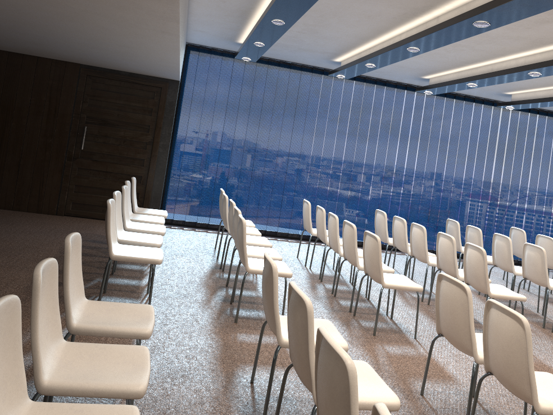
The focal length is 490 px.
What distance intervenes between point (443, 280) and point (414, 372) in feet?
3.30

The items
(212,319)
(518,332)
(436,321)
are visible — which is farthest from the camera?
(212,319)

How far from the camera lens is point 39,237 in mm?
6409

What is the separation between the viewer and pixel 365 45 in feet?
21.3

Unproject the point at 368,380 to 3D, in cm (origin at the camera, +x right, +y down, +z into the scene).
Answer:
(47, 87, 266)

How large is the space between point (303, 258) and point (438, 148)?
3.71 meters

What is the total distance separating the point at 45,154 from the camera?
7.79 meters

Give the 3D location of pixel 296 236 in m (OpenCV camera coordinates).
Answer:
(0.36, 0.51, 9.04)

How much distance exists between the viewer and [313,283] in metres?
6.24

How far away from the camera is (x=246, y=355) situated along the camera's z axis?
388 centimetres

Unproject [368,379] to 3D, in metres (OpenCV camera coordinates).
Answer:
(0.47, 0.87, 2.67)

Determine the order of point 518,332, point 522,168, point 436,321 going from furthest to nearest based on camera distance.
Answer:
point 522,168, point 436,321, point 518,332

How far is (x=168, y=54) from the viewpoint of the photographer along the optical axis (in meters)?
5.54

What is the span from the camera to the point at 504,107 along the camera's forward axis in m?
8.64

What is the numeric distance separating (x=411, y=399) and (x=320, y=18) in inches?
158

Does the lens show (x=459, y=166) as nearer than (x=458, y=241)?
No

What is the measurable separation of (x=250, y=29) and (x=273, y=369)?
4.93 metres

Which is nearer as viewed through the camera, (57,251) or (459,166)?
(57,251)

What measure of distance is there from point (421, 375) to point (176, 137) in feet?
18.8

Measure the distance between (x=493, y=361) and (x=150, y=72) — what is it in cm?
634

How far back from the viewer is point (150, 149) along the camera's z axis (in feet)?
26.6

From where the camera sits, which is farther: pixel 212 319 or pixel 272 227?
pixel 272 227

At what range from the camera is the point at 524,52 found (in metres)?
5.70
